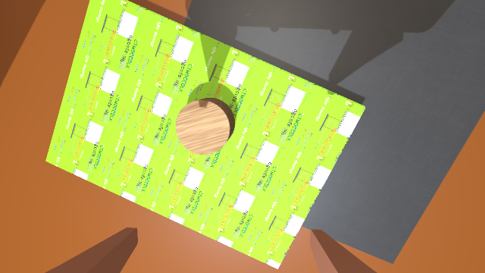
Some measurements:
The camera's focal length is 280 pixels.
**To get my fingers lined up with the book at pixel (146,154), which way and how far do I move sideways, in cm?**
Probably 8.3 cm left.

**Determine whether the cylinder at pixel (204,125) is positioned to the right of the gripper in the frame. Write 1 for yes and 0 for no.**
0

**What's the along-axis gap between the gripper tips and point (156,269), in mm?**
164 mm or so.

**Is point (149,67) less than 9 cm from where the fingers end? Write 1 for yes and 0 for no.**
0

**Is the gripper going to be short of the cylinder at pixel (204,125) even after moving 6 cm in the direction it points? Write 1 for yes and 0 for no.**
1

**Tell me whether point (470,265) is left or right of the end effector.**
My answer: right.

